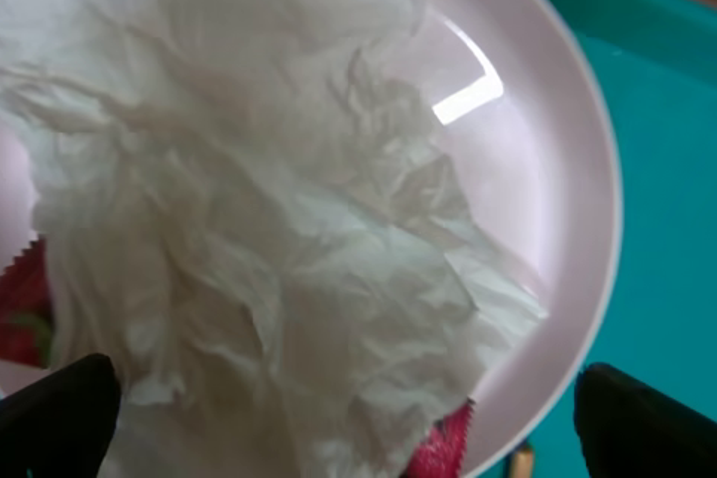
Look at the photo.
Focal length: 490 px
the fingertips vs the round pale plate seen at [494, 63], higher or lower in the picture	Lower.
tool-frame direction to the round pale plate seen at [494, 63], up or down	Up.
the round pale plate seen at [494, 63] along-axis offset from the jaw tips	7.5 centimetres.
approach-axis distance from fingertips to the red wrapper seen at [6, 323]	1.2 centimetres.
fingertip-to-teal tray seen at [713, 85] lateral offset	Right by 11.8 centimetres.
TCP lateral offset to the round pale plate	Right by 4.3 centimetres.
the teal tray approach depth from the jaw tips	8.6 centimetres.
